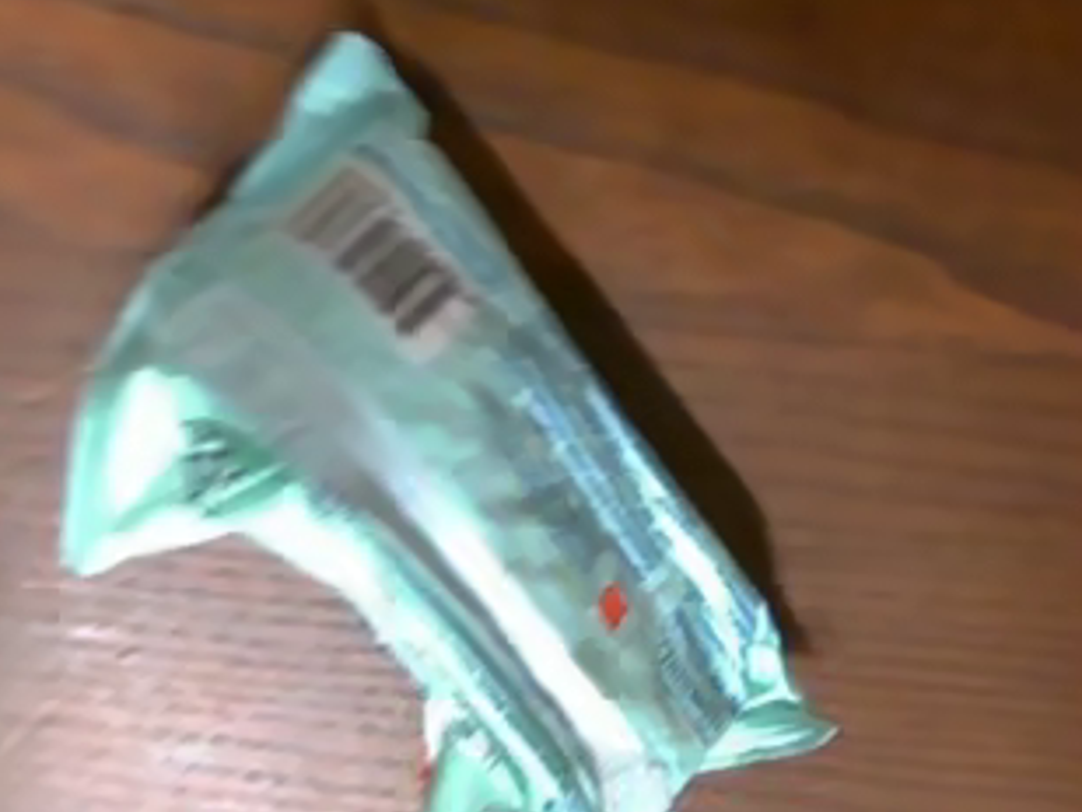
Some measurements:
How far back from the lens is the small barcode at (351,225), in mm? about 147 mm
Work out how far the green packet is from the camera's viewpoint. Report lengths in mm. about 142 mm
Find the distance between the small barcode at (351,225) and the green packet at (351,411). Report lengths in mm. about 25 mm
From end to end, how long is the small barcode at (351,225), in mm? about 25 mm
